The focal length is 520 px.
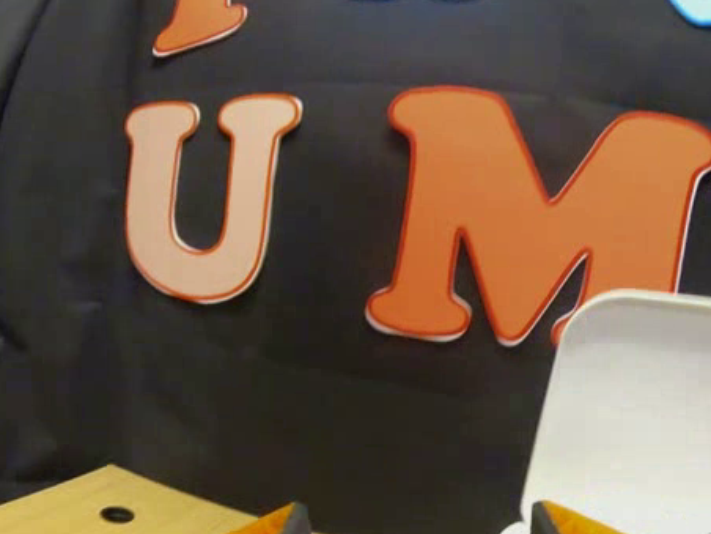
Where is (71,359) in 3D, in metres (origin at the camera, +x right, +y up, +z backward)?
(-0.485, -0.167, -0.743)

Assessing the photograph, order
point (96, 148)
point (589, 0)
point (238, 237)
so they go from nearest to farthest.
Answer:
point (589, 0) → point (238, 237) → point (96, 148)

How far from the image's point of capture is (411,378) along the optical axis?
1.919 ft

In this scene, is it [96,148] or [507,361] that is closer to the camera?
[507,361]

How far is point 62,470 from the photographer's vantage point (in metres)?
0.729

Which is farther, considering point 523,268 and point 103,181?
point 103,181

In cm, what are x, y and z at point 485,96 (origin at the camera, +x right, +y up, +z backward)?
(13.9, 21.6, -51.8)

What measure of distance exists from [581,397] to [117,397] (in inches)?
30.11

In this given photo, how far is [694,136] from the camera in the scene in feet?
1.438

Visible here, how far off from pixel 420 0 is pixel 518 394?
55.4 cm

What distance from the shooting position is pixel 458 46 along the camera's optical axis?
52.8 centimetres

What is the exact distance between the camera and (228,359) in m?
0.678

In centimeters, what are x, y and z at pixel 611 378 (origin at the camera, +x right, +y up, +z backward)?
(14.9, -7.3, -26.1)

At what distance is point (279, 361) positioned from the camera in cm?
64.7

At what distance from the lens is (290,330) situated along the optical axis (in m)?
0.636

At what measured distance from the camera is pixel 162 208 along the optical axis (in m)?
0.689

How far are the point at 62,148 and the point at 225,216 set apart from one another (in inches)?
13.51

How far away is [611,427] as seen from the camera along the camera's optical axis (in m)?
0.263

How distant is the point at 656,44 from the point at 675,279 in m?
0.307

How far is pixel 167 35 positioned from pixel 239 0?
13.5 centimetres

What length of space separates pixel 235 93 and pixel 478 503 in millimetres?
694

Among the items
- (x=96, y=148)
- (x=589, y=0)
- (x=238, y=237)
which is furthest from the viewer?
(x=96, y=148)
